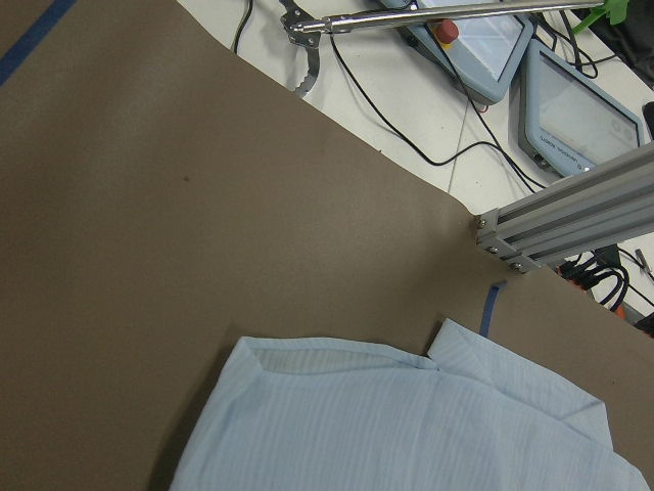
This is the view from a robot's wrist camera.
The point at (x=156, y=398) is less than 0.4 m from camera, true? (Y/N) Y
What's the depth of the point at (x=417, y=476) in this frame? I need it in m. 0.337 m.
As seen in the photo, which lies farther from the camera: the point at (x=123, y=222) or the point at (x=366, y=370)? That's the point at (x=366, y=370).
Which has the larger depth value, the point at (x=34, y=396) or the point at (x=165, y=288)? It's the point at (x=165, y=288).
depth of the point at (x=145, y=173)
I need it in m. About 0.302 m from the camera.
